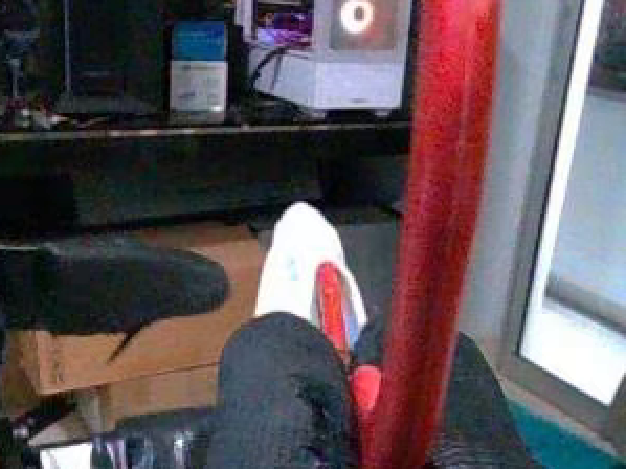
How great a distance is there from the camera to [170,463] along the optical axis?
0.192 metres

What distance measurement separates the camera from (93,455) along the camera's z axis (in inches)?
7.42

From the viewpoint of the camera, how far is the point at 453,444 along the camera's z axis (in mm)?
67

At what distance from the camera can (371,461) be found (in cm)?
6.6

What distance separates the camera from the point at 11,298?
0.685ft

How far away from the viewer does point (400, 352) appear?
0.199 feet

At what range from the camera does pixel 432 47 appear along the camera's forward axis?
0.055 meters

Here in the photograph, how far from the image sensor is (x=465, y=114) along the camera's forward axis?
0.054m
